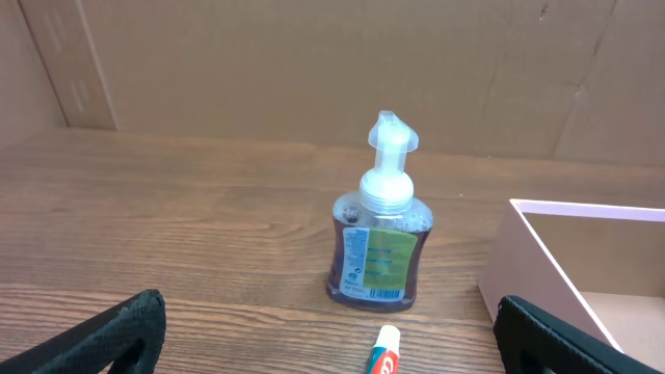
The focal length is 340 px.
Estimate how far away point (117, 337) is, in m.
0.074
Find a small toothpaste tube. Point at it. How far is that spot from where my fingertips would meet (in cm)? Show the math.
Where the fingertips would meet: at (330, 307), depth ≈ 9.5 cm
Small toothpaste tube: at (384, 357), depth ≈ 24.6 cm
Forward = object depth - fingertip depth = 24.6 - 9.5 = 15.1 cm
Right of the fingertips ≈ 3.8 cm
Down from the fingertips ≈ 9.0 cm
Distance = √(forward² + right² + down²) = √(15.1² + 3.8² + 9.0²) = 18.0 cm
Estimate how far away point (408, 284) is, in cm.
28.8
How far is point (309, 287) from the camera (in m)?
0.328
